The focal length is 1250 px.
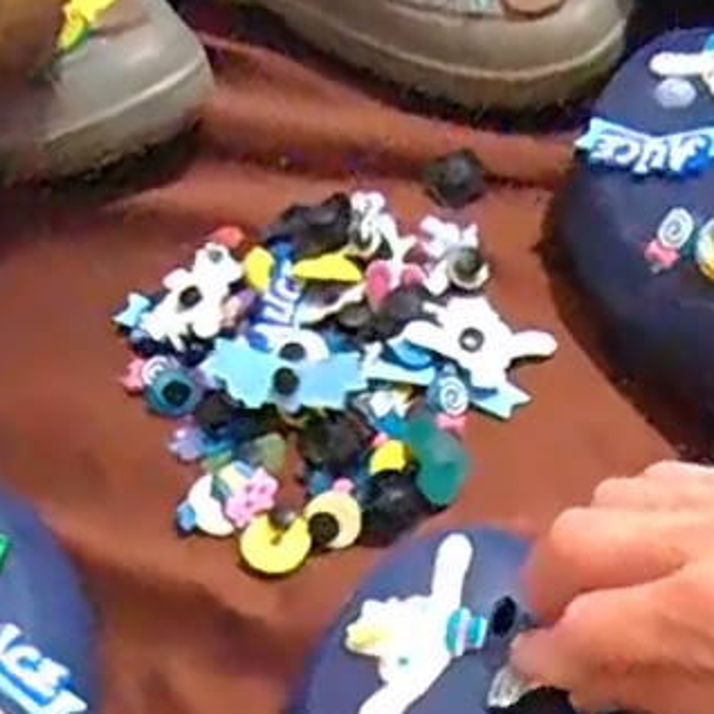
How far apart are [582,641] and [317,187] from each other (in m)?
0.294

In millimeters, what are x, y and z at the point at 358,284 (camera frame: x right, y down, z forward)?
(1, -30, 520)

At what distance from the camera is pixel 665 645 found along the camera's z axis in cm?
30.0

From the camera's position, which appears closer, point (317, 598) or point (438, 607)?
point (438, 607)

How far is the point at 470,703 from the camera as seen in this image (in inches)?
14.06

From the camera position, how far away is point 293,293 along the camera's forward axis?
1.694 feet

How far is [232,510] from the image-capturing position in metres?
0.465

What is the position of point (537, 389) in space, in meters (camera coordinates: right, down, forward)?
(0.071, 0.013, 0.491)

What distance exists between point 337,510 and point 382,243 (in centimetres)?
12.6

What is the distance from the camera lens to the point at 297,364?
0.481 metres

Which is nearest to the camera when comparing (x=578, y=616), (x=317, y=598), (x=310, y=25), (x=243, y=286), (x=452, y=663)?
(x=578, y=616)

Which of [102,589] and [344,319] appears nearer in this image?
[102,589]

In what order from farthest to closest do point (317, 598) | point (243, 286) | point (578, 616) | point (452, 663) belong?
point (243, 286), point (317, 598), point (452, 663), point (578, 616)

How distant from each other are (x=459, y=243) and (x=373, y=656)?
211mm

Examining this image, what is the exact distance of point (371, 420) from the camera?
47.5cm

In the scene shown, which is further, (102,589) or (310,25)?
(310,25)

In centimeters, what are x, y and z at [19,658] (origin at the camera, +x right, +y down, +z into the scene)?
(-10.3, 9.3, 39.0)

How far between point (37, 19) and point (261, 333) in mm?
141

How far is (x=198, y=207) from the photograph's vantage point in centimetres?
55.5

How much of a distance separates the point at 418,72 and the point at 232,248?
0.121 metres

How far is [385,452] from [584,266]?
11.7cm

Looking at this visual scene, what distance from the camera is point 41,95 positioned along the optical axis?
533 mm

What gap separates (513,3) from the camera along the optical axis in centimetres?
54.2
